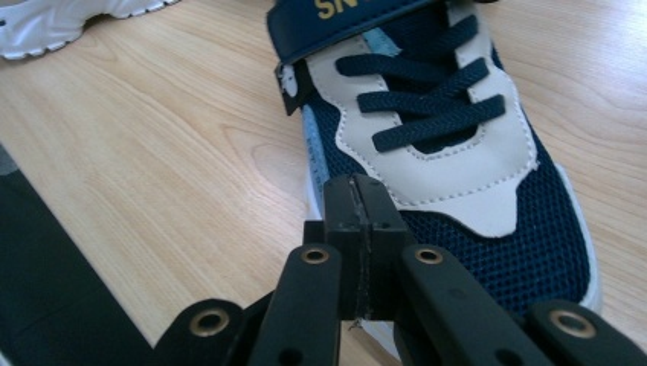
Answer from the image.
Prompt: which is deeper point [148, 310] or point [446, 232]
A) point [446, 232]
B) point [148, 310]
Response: B)

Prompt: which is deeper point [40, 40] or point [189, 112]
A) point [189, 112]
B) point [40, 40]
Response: B)

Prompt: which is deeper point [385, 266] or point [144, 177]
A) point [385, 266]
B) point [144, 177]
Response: B)

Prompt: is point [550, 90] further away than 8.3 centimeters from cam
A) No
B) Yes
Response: B)

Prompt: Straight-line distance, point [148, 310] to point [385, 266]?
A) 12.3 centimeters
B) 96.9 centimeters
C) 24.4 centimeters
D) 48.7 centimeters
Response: A)

